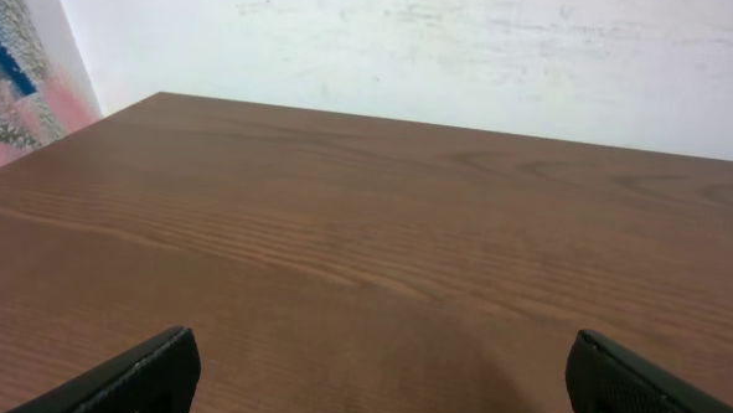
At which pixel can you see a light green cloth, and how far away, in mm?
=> Not in view.
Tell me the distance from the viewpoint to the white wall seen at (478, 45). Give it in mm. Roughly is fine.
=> 571
